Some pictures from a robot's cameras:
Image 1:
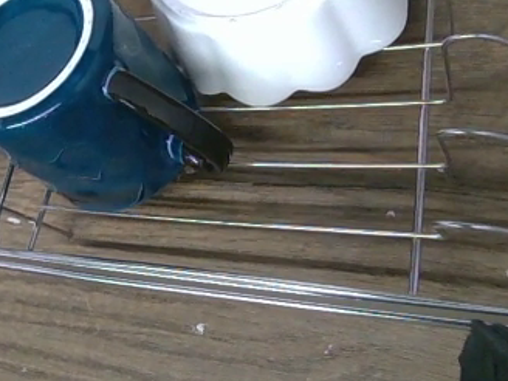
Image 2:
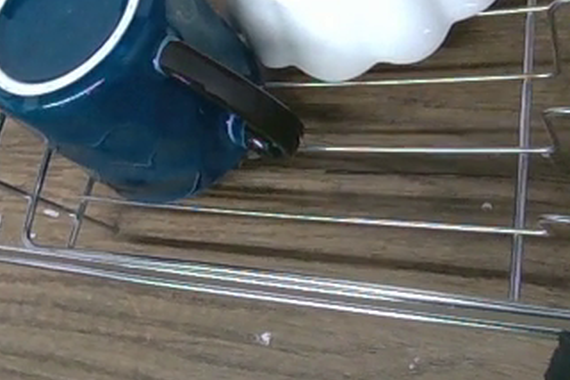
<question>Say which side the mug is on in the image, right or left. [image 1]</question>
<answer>left</answer>
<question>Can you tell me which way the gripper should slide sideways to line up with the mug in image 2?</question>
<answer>left</answer>
